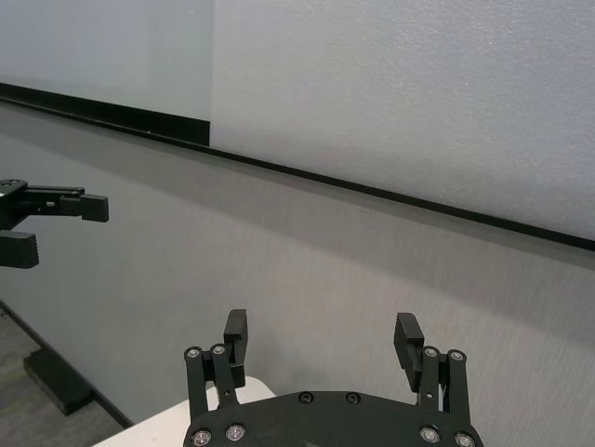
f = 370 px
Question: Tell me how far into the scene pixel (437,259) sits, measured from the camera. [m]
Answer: Roughly 0.510 meters from the viewpoint.

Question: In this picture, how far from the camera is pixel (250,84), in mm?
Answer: Pixel (250,84) sits about 590 millimeters away.

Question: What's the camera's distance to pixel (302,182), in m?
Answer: It's 0.611 meters away.

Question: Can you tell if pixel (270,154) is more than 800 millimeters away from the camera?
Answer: no

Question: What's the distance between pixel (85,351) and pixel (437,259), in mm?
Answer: The distance is about 1405 millimeters.

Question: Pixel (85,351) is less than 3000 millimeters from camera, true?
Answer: yes

